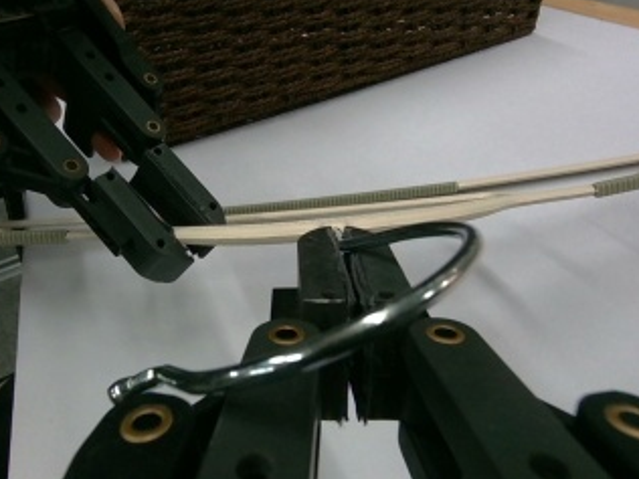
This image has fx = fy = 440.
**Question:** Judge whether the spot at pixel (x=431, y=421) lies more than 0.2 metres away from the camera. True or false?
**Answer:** False.

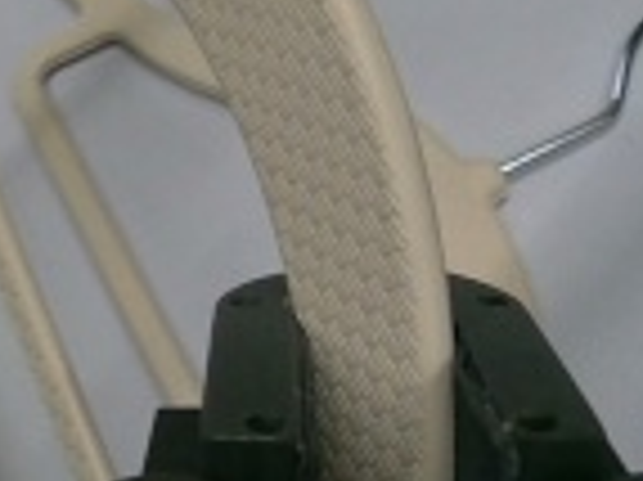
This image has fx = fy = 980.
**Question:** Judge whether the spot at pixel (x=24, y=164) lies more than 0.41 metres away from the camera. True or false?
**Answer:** False.

